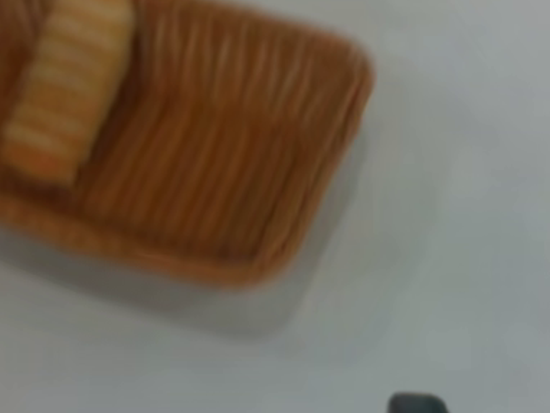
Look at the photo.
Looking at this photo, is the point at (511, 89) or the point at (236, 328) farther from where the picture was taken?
The point at (511, 89).
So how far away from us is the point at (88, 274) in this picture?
~58.5cm.
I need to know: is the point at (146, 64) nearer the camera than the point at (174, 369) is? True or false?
False.
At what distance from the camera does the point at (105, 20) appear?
~58.6cm.
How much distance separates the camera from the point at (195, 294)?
~58.0cm.
